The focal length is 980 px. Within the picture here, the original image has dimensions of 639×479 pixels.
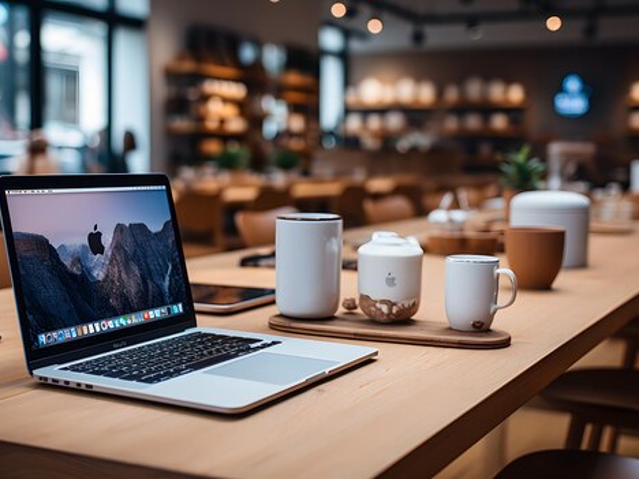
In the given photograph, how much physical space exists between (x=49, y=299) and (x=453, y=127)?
16198 mm

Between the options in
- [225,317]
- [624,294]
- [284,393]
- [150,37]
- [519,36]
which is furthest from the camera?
[519,36]

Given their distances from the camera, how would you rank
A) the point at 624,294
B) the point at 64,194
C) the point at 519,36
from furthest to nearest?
the point at 519,36 > the point at 624,294 > the point at 64,194

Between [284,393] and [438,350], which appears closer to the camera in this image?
[284,393]

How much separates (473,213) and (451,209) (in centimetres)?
118

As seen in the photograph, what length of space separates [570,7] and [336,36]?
4.92m

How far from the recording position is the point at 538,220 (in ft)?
7.53

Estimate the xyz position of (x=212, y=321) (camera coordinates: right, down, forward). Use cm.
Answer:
(-17, 13, 152)

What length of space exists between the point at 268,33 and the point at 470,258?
12.1 m

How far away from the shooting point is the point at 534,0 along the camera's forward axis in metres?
12.5

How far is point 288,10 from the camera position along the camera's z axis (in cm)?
1371

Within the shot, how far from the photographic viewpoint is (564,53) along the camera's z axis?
16.7 m

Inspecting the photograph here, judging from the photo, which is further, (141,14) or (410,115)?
(410,115)

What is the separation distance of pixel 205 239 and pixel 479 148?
11816 millimetres

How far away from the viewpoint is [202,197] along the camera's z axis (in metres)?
5.28

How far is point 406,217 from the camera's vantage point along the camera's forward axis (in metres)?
4.31

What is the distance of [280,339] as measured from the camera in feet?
4.38

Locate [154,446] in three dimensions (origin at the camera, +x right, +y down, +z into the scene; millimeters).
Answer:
(-147, 185, 872)

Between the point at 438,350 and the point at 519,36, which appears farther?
the point at 519,36

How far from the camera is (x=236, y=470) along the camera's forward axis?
814 millimetres

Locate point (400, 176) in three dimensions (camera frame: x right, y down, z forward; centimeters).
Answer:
(80, -62, 976)

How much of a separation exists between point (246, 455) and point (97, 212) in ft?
1.78

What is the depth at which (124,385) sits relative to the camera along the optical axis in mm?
1048
